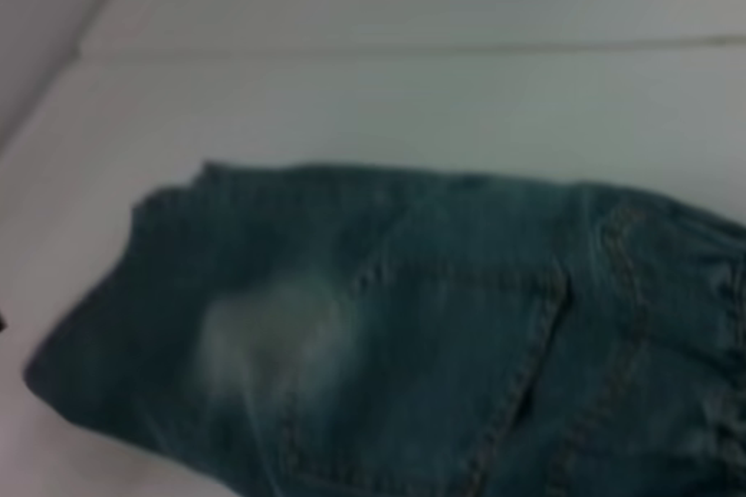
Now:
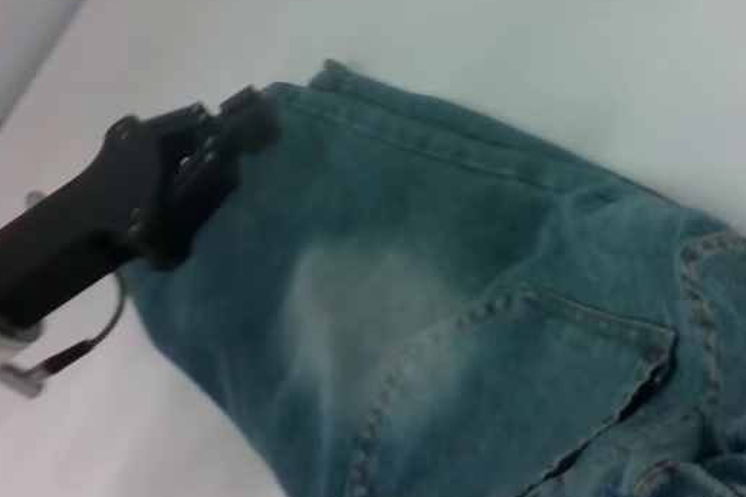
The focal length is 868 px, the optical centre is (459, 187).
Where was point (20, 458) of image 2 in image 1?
out of view
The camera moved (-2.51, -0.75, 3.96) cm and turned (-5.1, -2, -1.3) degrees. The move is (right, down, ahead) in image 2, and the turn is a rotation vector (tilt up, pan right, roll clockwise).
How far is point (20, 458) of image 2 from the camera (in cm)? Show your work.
Match in image 1: out of view, so can't triangulate
Estimated depth ≈ 55.0 cm
